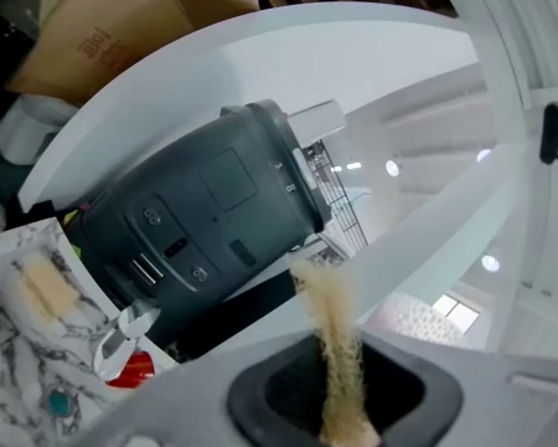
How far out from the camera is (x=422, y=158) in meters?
4.635

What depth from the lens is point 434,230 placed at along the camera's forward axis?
0.496 metres

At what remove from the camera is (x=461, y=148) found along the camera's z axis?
136.13 inches

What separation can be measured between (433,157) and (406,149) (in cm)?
94.0

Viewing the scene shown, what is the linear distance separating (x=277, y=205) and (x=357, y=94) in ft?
6.427

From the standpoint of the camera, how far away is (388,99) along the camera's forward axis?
4229 mm

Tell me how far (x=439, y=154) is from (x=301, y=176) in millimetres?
6133

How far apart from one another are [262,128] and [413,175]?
658.8 centimetres

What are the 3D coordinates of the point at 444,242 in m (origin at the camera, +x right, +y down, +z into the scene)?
(0.495, 0.054, 0.420)

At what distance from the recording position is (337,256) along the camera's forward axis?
952mm

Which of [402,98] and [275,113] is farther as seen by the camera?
[402,98]

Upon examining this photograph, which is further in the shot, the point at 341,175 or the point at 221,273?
the point at 341,175

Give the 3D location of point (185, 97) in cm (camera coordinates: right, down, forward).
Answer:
(-36.1, -45.1, 61.8)

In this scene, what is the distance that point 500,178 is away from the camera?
0.452 meters

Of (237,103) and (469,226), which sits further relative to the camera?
(237,103)

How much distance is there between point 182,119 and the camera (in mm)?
766

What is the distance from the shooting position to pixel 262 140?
23.52 inches
